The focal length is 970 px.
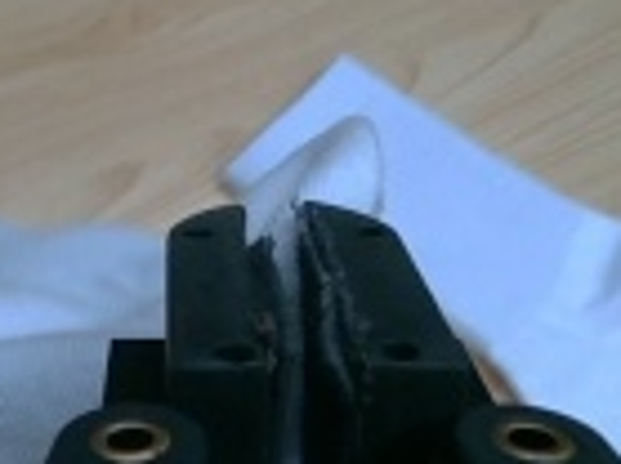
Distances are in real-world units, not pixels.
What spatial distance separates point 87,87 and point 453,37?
142 mm

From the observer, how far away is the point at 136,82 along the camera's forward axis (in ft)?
1.041

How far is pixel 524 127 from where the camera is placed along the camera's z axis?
1.156 feet

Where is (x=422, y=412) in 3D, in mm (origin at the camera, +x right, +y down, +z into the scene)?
(9, 15, 80)

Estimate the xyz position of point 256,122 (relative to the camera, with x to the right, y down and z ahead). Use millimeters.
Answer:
(-19, -36, 320)

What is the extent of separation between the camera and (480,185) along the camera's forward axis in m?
0.329

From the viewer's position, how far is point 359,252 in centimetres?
9.7

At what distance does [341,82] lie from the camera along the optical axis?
341 mm

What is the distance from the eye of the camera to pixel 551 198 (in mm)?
333

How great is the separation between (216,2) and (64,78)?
0.071 m

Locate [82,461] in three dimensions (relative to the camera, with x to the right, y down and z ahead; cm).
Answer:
(-1.6, 1.7, 6.8)

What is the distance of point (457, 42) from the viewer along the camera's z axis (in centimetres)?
37.2

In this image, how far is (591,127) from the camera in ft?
1.185

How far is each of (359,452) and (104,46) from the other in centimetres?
26.6

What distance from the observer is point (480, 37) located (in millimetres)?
377
